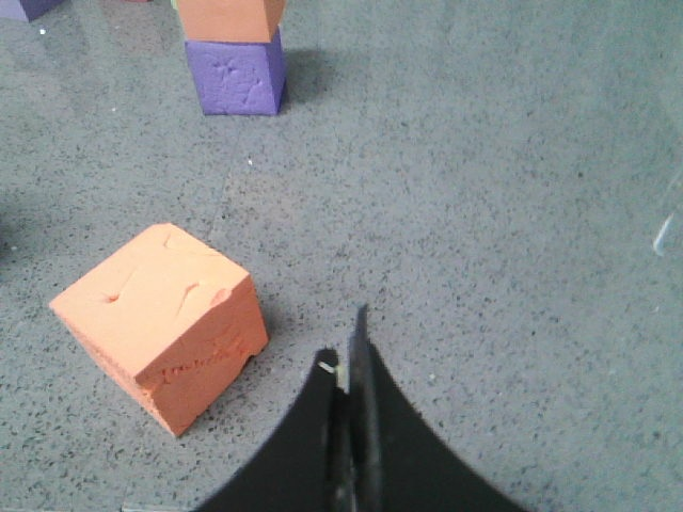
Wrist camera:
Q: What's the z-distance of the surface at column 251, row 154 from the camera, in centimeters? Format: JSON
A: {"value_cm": 38.1}
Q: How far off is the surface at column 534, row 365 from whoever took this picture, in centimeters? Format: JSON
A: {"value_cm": 26.0}
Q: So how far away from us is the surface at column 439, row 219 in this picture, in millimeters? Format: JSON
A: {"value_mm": 330}
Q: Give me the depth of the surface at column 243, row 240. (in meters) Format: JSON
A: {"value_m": 0.325}
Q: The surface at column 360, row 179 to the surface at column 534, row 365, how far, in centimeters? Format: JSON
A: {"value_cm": 16.4}
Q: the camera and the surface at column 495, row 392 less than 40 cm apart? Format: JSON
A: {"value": true}
